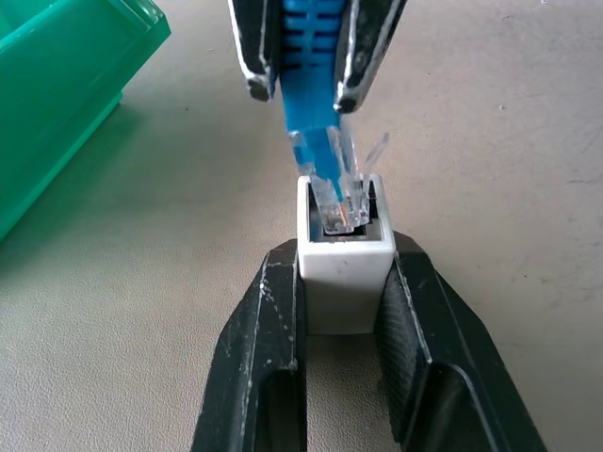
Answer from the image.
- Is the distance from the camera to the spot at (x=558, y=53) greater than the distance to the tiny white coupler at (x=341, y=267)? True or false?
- True
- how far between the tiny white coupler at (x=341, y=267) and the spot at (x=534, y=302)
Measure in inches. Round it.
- Around 2 in
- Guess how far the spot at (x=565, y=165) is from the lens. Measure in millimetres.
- Around 119 mm
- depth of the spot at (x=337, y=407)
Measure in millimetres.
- Around 78 mm
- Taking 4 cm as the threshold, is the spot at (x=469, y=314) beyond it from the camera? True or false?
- True
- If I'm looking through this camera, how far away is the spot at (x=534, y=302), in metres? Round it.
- Around 0.09 m
